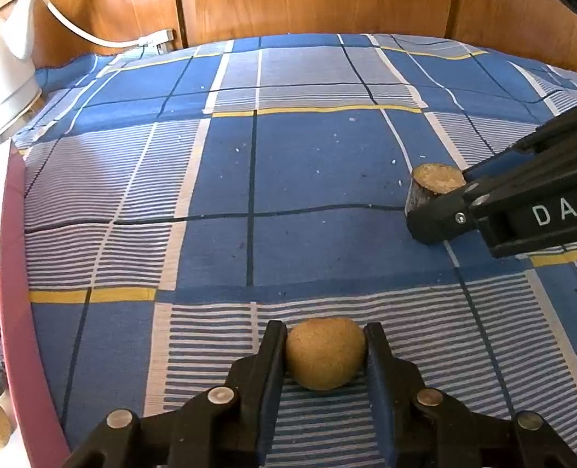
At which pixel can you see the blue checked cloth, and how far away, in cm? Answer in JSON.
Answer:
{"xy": [324, 170], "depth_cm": 19.4}

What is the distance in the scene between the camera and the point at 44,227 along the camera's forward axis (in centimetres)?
16.8

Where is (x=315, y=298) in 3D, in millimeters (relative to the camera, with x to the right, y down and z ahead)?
(11, 27, 136)

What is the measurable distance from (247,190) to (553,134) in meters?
0.161

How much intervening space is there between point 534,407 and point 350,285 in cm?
9.5

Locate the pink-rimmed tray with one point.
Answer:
(15, 290)

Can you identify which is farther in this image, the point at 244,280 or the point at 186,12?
the point at 186,12

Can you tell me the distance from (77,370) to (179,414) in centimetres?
7.6

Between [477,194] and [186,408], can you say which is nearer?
[186,408]

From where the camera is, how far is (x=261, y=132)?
8.81 inches

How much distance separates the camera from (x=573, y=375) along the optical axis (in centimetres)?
9.7

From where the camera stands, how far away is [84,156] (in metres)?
0.215

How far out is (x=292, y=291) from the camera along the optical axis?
5.46 inches

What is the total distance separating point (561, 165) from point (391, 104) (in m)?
0.207

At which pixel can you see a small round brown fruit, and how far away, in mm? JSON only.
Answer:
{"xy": [324, 360], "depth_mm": 101}

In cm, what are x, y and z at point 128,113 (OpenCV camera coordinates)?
(-13.9, -10.4, 25.5)

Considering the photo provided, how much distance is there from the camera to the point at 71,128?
0.247 metres

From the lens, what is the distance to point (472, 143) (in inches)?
8.47

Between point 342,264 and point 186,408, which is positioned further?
point 342,264

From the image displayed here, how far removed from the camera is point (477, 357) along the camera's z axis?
4.41 inches
